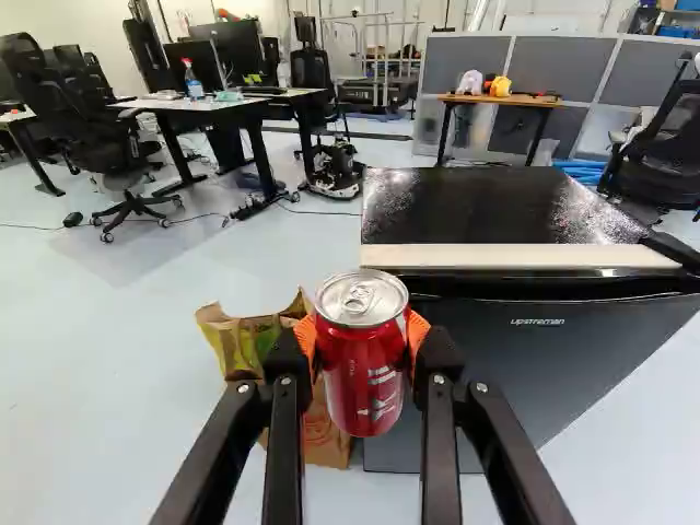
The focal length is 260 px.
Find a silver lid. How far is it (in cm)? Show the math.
Location: (363, 298)
Endpoints: (316, 298), (407, 298)
Apparent size = 407 − 316 = 91 px
True size ≈ 4.9 cm
Depth = focal length × true size ÷ apparent size = 260 × 4.9 ÷ 91 = 14.0 cm
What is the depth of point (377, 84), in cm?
502.2
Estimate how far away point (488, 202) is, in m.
0.48
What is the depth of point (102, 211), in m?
2.14
